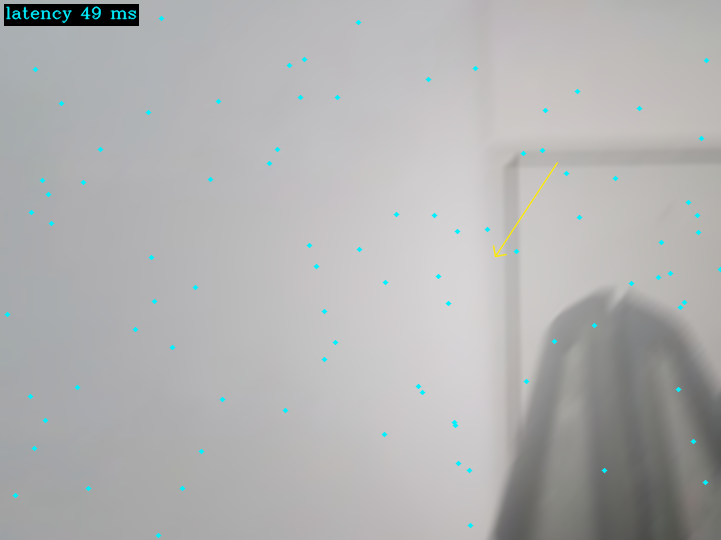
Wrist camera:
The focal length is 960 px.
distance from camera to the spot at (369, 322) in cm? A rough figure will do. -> 99 cm
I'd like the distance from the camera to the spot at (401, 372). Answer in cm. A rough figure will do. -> 102 cm
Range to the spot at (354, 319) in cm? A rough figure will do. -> 99 cm
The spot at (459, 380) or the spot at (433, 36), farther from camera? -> the spot at (459, 380)
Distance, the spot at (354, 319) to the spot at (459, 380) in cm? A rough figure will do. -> 13 cm
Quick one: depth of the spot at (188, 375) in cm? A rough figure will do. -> 105 cm
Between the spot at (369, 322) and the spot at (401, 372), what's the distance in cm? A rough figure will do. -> 7 cm
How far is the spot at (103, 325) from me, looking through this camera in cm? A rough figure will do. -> 102 cm
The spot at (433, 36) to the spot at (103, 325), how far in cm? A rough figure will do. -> 45 cm
